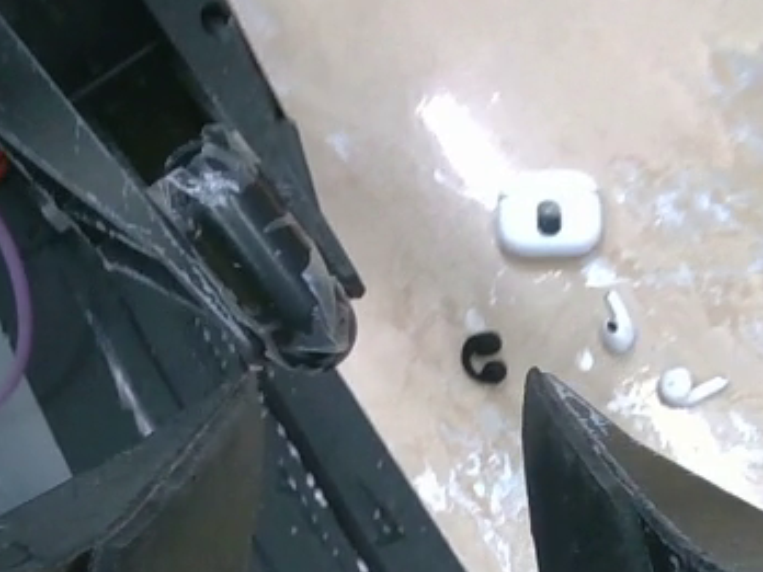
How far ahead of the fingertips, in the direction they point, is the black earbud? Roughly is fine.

175 millimetres.

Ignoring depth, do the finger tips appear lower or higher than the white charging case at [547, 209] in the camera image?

Lower.

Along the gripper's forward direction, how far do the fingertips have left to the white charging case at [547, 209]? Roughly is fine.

225 millimetres.

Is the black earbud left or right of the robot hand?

Right.

